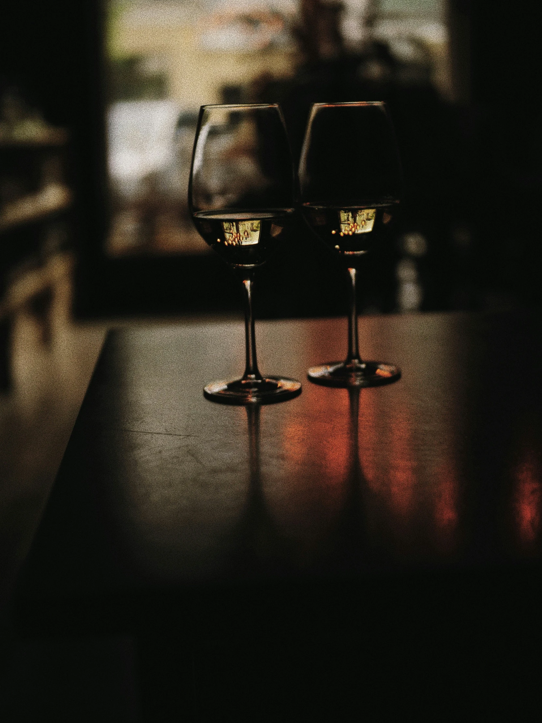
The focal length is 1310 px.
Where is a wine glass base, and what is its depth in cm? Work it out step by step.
Location: (253, 391)
Edges: (203, 393), (300, 388)
Apparent span = √((300 − 203)² + (393 − 388)²) = 97 px
Real span ≈ 7.2 cm
Distance from the camera = focal length × real span ÷ apparent span = 1310 × 7.2 ÷ 97 = 97.2 cm
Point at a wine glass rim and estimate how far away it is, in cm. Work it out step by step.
Location: (241, 105)
Edges: (201, 106), (278, 105)
Apparent span = √((278 − 201)² + (106 − 105)²) = 77 px
Real span ≈ 5.4 cm
Distance from the camera = focal length × real span ÷ apparent span = 1310 × 5.4 ÷ 77 = 91.9 cm
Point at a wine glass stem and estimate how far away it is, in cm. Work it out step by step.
Location: (250, 335)
Edges: (247, 278), (252, 381)
Apparent span = √((252 − 247)² + (381 − 278)²) = 103 px
Real span ≈ 7.7 cm
Distance from the camera = focal length × real span ÷ apparent span = 1310 × 7.7 ÷ 103 = 97.9 cm
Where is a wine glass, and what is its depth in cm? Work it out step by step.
Location: (244, 217)
Edges: (238, 106), (251, 403)
Apparent span = √((251 − 238)² + (403 − 106)²) = 297 px
Real span ≈ 21.2 cm
Distance from the camera = focal length × real span ÷ apparent span = 1310 × 21.2 ÷ 297 = 93.5 cm
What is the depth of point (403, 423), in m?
0.890
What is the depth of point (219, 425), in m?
0.897
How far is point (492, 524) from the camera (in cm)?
74.0
